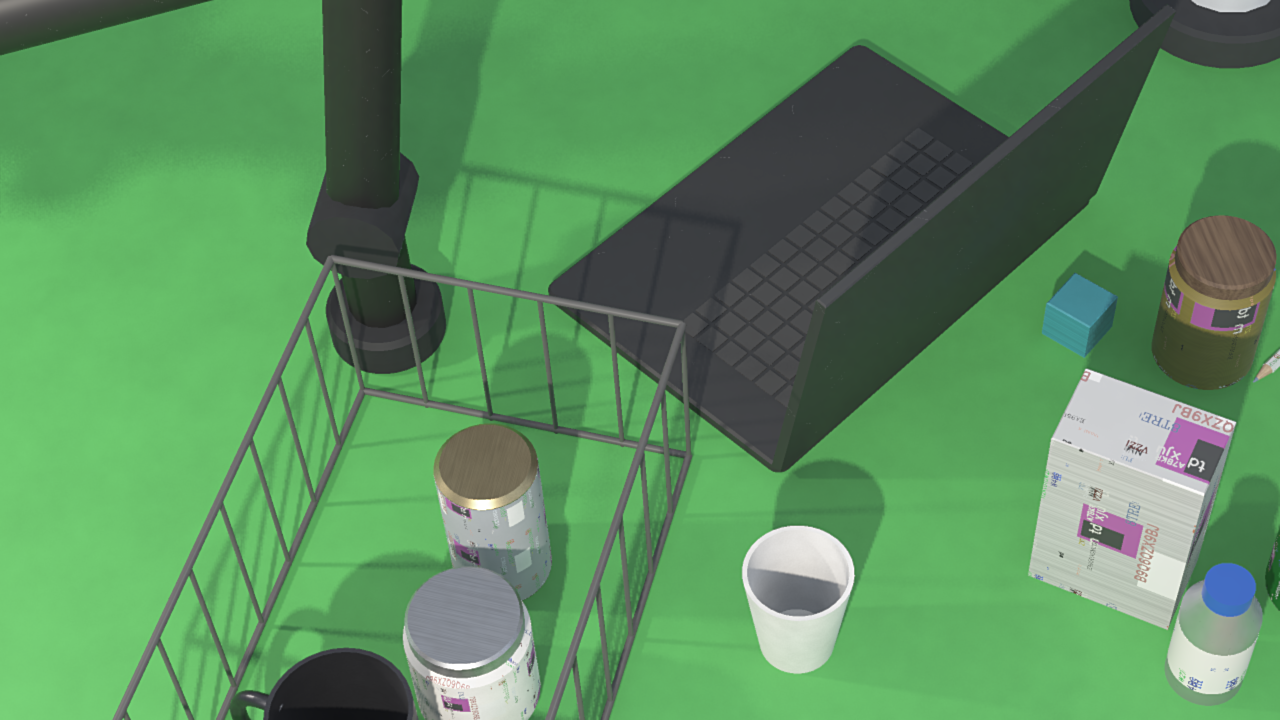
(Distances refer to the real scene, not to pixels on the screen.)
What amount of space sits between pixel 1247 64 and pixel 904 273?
0.475 m

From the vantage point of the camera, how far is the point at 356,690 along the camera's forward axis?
4.546ft

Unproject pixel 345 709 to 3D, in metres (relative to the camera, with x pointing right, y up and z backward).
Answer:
(-0.183, -0.218, -1.402)

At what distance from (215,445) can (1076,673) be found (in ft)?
2.004

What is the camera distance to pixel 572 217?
1697 mm

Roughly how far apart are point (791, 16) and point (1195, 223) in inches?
17.11

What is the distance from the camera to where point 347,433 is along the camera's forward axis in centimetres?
157.9

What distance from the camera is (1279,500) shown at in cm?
151.4

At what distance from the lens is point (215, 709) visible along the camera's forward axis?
145.4 centimetres

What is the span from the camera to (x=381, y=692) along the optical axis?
138.0 centimetres

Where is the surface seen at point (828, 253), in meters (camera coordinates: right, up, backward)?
(0.138, 0.078, -1.647)

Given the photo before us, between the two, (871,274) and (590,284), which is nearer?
(871,274)

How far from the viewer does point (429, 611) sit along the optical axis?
137.8 cm

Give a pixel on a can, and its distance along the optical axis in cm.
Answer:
(494, 505), 139.7 cm

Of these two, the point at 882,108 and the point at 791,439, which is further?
the point at 882,108

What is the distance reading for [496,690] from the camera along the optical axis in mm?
1378

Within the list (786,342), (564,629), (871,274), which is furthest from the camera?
(786,342)

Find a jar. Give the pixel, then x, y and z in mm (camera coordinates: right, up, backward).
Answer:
(1214, 302), at (382, 38, -1496)

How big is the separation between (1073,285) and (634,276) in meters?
0.315
